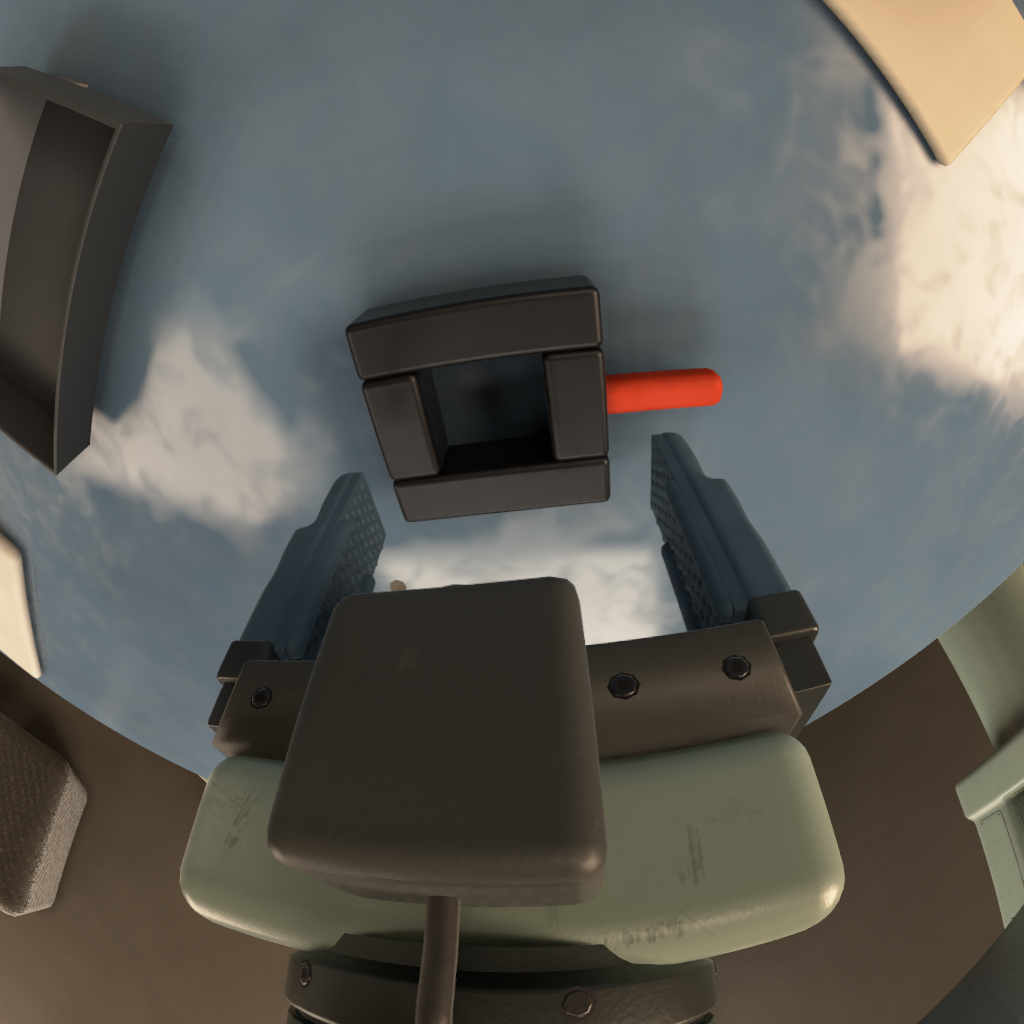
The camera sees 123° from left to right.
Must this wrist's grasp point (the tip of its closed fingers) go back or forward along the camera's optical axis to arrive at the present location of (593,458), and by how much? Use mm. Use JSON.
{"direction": "forward", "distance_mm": 27}

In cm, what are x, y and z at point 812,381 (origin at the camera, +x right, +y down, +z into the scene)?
(14.0, -6.1, 18.6)

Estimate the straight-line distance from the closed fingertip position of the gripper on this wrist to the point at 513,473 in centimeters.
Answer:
3.1

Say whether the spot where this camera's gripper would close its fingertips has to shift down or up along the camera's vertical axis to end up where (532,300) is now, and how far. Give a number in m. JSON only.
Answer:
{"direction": "up", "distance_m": 0.061}

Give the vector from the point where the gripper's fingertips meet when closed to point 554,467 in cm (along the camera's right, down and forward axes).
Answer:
(1.8, -0.9, 2.9)

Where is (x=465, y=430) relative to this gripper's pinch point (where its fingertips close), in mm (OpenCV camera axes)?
(-20, -28, 50)

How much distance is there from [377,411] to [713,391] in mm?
128

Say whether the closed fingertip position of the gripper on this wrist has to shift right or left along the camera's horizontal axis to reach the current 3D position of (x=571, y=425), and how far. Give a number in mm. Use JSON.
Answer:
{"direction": "right", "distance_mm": 23}

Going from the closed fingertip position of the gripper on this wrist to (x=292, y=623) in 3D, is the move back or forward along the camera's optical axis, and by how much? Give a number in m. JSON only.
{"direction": "back", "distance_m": 0.058}

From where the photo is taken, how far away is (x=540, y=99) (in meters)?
0.123

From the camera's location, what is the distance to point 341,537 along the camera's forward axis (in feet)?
0.417

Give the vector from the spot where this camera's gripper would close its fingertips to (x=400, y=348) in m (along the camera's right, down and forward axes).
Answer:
(-0.038, -0.049, -0.001)

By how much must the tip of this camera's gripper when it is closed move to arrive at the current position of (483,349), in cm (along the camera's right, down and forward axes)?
(-0.9, -4.8, -0.1)

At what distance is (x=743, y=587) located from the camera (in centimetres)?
8.8

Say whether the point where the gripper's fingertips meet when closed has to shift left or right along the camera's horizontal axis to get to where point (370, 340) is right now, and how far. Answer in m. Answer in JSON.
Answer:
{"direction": "left", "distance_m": 0.049}

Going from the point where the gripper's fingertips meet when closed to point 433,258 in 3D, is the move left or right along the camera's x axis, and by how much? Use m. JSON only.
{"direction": "left", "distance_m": 0.029}

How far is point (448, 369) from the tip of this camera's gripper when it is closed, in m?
0.065

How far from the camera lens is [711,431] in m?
0.205

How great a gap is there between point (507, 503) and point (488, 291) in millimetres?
85

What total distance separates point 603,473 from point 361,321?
0.358 ft
